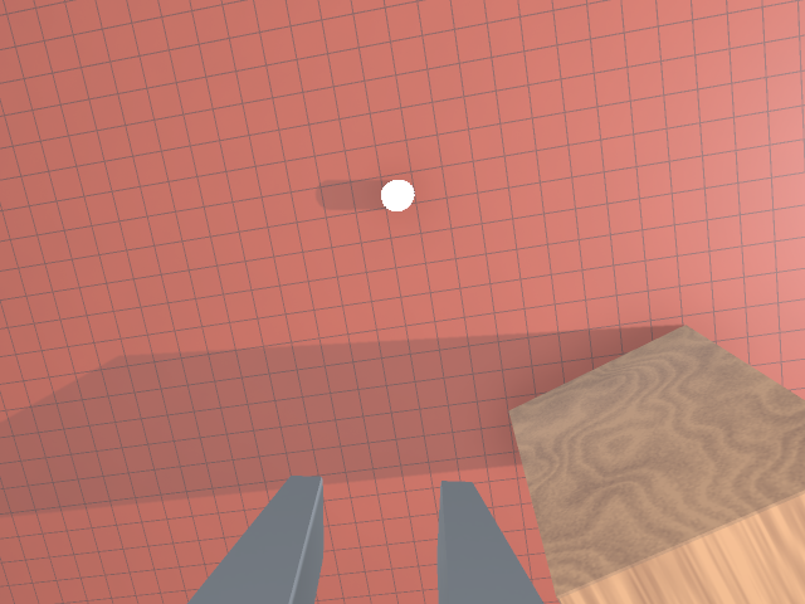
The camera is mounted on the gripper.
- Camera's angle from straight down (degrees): 12°
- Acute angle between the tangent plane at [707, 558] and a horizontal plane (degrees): 0°
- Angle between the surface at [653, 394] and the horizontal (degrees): 90°
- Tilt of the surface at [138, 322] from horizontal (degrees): 0°
